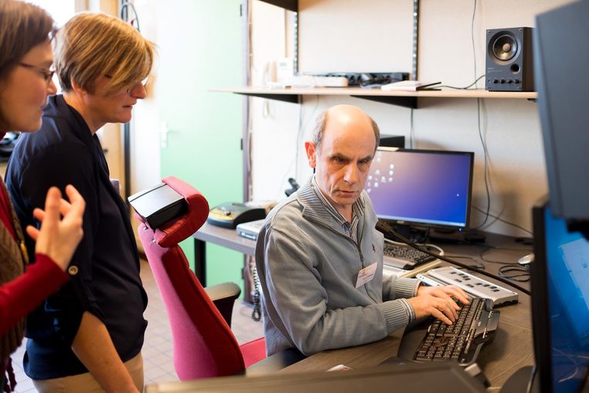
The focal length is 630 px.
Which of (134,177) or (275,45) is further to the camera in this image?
(134,177)

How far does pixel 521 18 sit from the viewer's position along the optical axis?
244cm

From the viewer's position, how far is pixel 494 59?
226cm

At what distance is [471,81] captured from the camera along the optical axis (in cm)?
261

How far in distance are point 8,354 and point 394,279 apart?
3.52ft

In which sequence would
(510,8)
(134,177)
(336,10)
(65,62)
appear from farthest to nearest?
1. (134,177)
2. (336,10)
3. (510,8)
4. (65,62)

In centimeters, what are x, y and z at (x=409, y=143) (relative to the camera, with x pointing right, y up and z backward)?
(52, 24, -285)

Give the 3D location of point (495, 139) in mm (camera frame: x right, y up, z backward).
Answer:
(815, 232, -2564)

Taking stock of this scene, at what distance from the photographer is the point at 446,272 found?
2025 mm

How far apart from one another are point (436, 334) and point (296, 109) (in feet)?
6.67

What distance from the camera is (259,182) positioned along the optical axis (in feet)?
11.9

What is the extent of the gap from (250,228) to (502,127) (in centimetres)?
110

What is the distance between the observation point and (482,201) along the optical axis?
2646mm

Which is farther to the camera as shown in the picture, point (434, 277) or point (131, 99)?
point (434, 277)

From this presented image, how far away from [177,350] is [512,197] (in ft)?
4.96

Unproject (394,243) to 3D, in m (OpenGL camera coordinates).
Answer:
(0.39, -0.18, -2.44)

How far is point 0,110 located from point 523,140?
2015 millimetres

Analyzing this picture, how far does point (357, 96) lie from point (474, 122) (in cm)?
54

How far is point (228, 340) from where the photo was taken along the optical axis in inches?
59.3

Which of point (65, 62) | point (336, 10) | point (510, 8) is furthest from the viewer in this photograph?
point (336, 10)

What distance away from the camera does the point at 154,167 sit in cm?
454

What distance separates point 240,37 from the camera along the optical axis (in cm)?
359

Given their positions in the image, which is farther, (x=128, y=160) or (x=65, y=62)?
(x=128, y=160)
